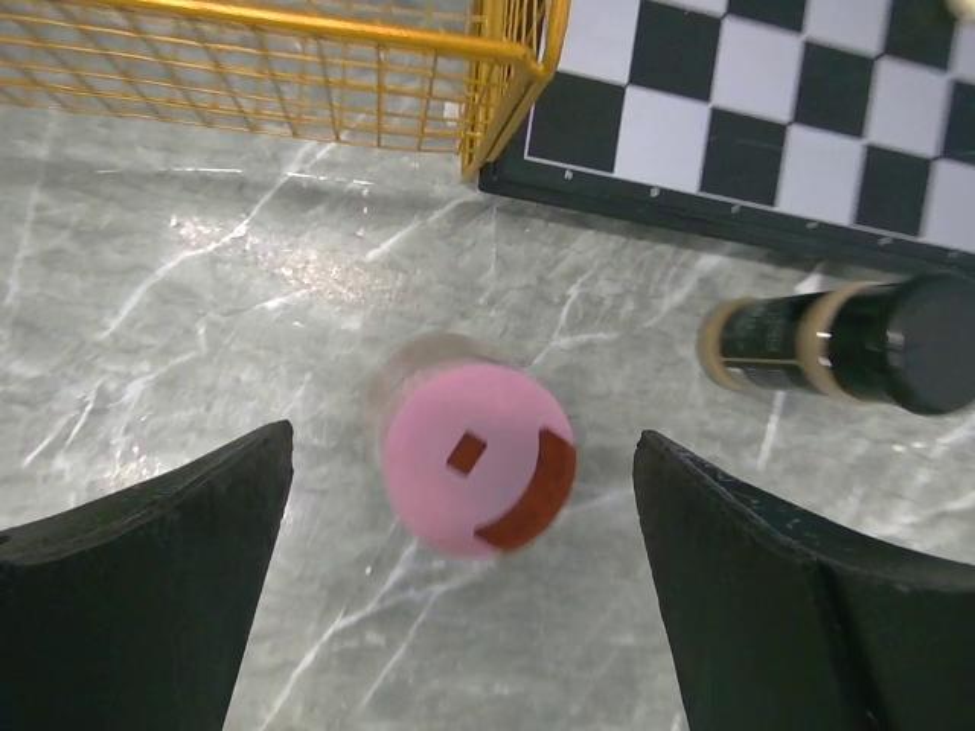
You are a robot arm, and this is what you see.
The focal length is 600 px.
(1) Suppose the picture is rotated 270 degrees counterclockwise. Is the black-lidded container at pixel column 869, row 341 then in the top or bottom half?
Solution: bottom
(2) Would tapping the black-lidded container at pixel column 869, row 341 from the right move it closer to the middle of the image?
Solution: yes
